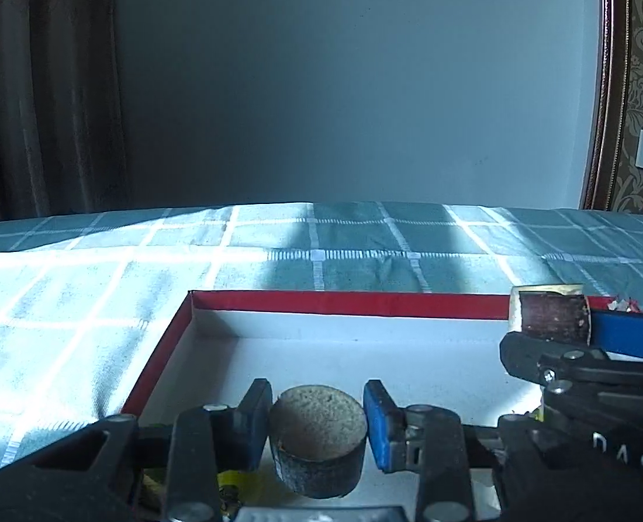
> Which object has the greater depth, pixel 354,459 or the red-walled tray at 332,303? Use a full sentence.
Looking at pixel 354,459 and the red-walled tray at 332,303, the one further back is the red-walled tray at 332,303.
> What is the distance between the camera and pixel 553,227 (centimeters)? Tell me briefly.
The picture puts pixel 553,227 at a depth of 51.1 cm.
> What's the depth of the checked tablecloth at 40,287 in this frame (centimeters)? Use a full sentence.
From the lens, the checked tablecloth at 40,287 is about 34.0 cm away.
